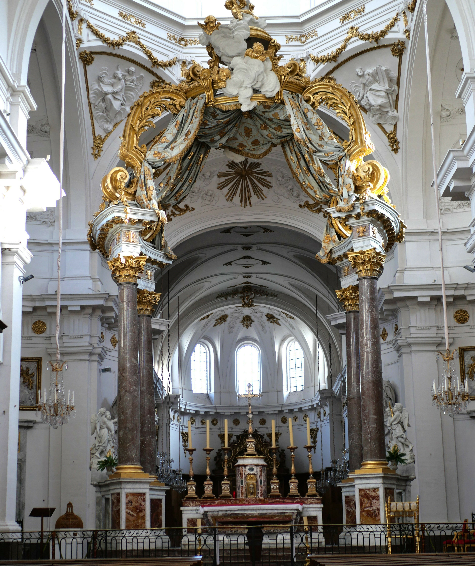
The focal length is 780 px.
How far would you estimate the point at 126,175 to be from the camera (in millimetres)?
11793

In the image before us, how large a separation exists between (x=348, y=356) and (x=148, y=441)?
11.6ft

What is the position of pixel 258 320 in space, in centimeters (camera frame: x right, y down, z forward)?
(88, 155, 3206)

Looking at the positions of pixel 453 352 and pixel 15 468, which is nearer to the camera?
pixel 15 468

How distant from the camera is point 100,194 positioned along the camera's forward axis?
1707 centimetres

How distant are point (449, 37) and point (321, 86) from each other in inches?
164

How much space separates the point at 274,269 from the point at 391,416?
39.5 ft

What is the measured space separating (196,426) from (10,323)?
20.9 metres

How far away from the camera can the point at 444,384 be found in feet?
43.5

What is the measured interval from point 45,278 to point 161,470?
8974 millimetres

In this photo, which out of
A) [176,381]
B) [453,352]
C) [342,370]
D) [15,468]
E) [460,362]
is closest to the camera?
[15,468]

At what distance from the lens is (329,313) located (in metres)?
26.7

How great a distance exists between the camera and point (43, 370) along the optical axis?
52.4 ft

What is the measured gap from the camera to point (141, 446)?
11973mm

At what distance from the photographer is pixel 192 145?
1257 cm

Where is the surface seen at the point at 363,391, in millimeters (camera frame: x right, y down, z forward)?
(1809, 1550, 11152)

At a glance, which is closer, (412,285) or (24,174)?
(24,174)

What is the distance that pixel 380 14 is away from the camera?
1592 centimetres

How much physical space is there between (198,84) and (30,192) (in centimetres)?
315

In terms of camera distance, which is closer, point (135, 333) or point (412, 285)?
point (135, 333)

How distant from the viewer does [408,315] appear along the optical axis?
16.2m

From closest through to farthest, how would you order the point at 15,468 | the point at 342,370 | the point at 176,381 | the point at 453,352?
the point at 15,468 < the point at 453,352 < the point at 342,370 < the point at 176,381

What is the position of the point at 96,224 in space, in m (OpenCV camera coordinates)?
(-2.18, -0.90, 12.02)
